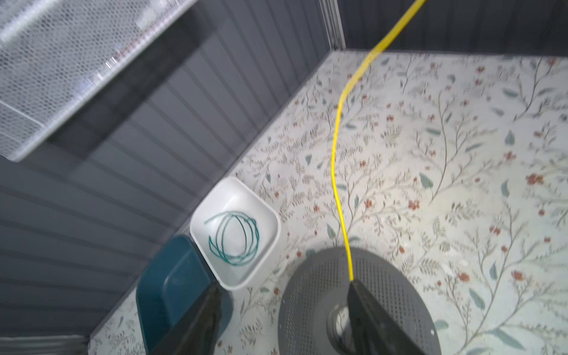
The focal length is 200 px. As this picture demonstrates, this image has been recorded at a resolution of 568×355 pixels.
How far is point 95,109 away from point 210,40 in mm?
288

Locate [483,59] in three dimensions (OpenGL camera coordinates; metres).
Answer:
(0.439, 0.244, -0.438)

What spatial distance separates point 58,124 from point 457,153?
65.5 cm

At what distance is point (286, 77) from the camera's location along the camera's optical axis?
677 mm

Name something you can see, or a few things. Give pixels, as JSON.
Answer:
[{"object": "green cable", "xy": [237, 262]}]

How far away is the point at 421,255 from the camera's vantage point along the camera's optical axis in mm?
317

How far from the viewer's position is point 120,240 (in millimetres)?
533

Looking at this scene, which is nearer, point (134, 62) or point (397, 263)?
point (397, 263)

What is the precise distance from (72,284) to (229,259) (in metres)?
0.416

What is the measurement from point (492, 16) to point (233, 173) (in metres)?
0.712

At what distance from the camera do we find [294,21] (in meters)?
0.615

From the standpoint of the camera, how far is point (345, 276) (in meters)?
0.289

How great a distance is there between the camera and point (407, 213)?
1.163ft

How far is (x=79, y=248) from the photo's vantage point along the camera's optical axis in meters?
0.480

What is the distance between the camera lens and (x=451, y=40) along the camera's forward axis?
51.5cm

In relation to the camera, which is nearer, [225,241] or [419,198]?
[419,198]

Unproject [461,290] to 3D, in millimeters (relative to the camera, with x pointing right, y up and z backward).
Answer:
(248, -148, -278)

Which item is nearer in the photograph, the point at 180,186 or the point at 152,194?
the point at 152,194
